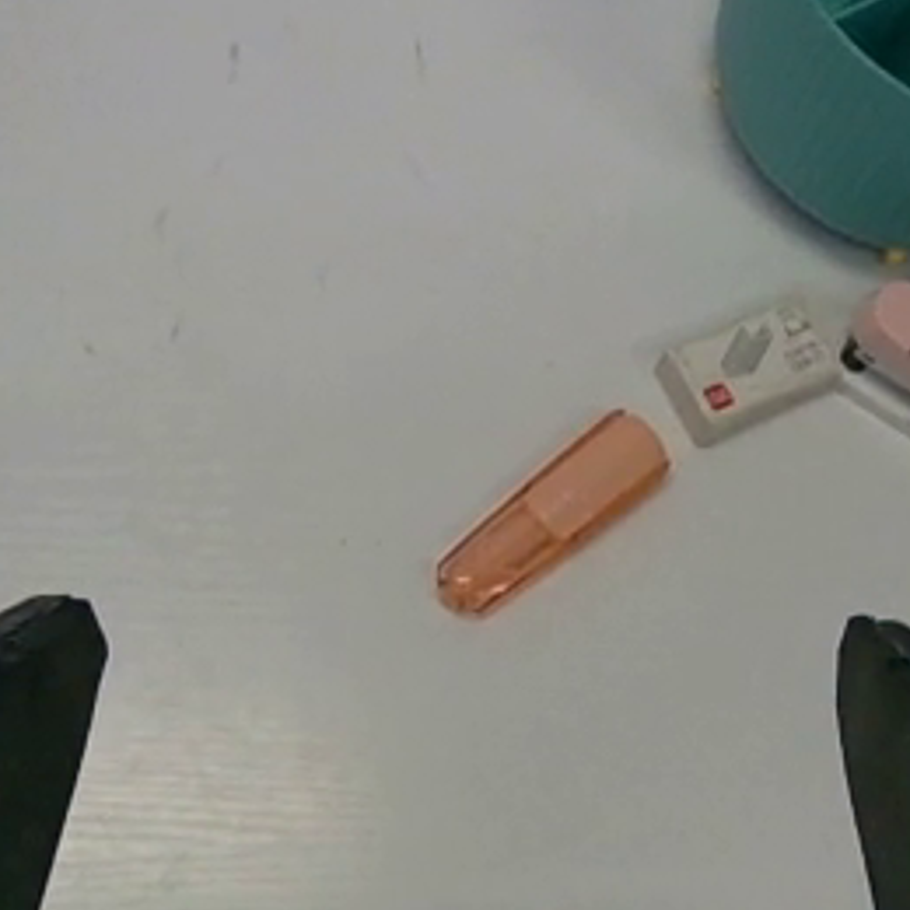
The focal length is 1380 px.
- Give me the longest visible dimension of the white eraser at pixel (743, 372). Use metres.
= 0.058
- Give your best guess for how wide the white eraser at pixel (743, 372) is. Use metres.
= 0.032
